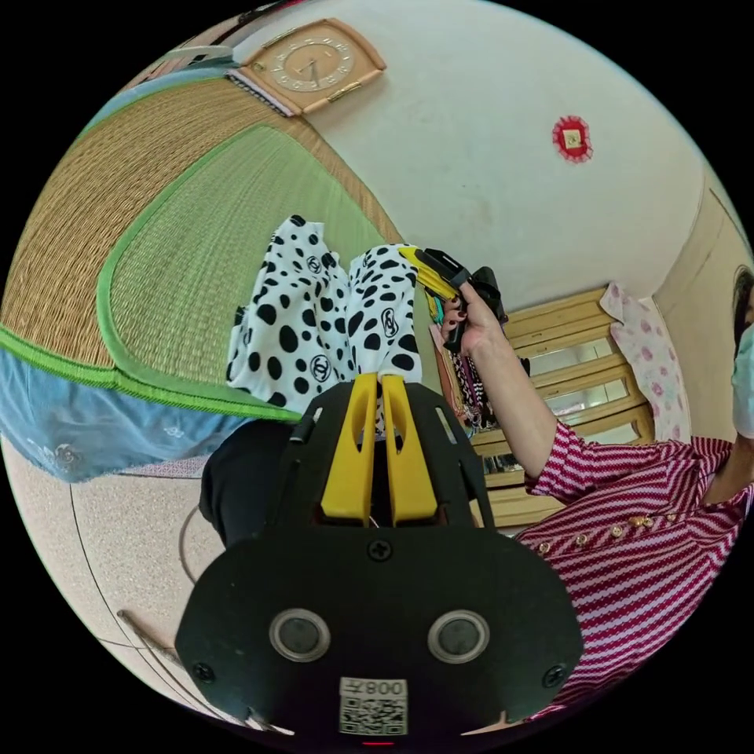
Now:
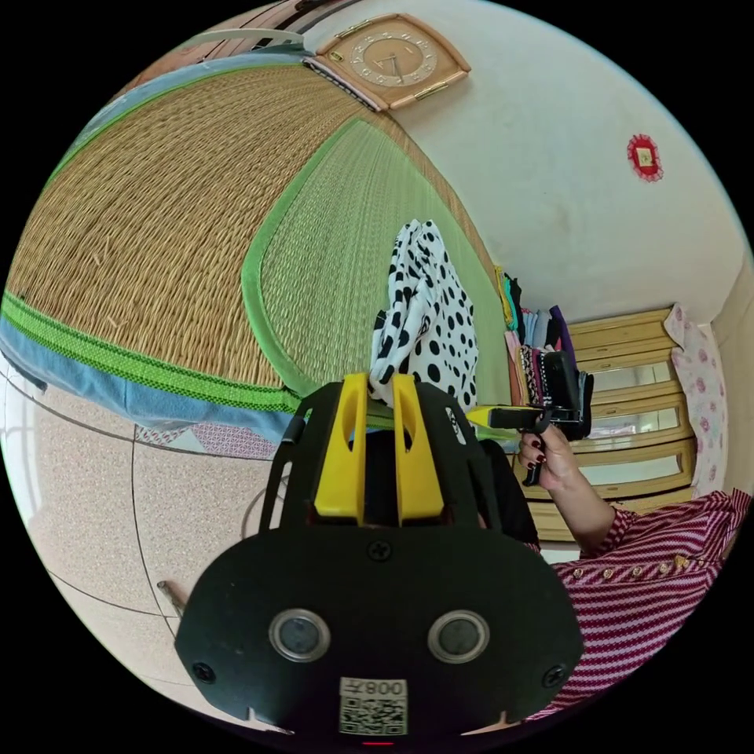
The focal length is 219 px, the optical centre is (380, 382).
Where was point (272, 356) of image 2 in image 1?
[108, 340]
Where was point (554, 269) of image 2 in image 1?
[479, 260]
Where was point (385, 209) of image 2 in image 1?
[264, 205]
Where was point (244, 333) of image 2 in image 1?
[93, 323]
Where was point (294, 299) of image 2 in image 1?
[136, 292]
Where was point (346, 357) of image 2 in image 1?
[183, 341]
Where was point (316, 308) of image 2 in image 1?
[156, 297]
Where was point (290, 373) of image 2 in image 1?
[120, 354]
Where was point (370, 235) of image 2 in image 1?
[236, 228]
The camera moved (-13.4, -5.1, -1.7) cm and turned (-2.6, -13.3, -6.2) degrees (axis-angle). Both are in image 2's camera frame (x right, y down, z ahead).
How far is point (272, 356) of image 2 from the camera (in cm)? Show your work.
Same point in image 1: (108, 340)
Lens distortion: too large to triangulate
Depth ≈ 17.5 cm
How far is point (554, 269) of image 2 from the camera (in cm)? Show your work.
Same point in image 1: (479, 260)
Lens distortion: too large to triangulate
Depth ≈ 125.1 cm
